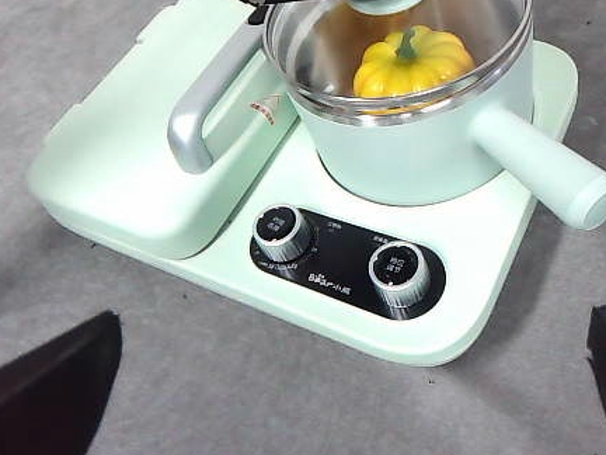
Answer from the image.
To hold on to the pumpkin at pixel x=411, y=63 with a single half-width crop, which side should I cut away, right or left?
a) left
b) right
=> a
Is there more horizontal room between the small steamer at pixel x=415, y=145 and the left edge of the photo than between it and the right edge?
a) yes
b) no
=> a
